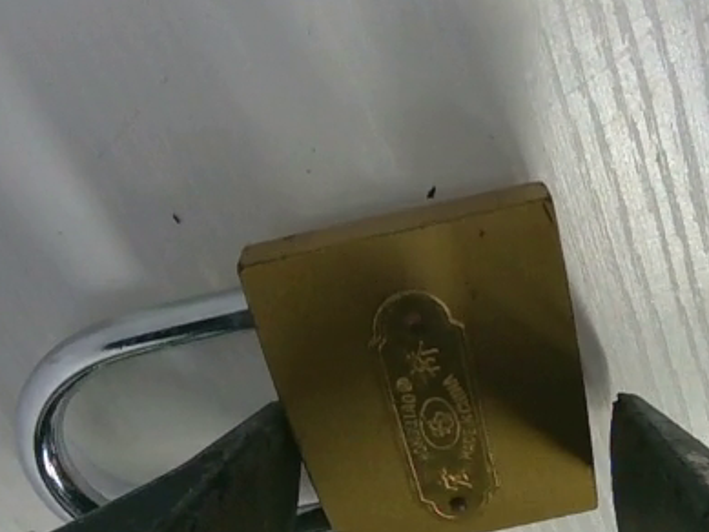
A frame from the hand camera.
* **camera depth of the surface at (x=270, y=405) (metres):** 0.140
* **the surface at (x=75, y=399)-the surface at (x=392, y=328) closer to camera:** surface at (x=392, y=328)
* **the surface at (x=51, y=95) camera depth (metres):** 0.128
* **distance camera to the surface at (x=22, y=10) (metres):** 0.123
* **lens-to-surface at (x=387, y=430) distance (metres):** 0.134
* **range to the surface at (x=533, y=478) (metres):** 0.137
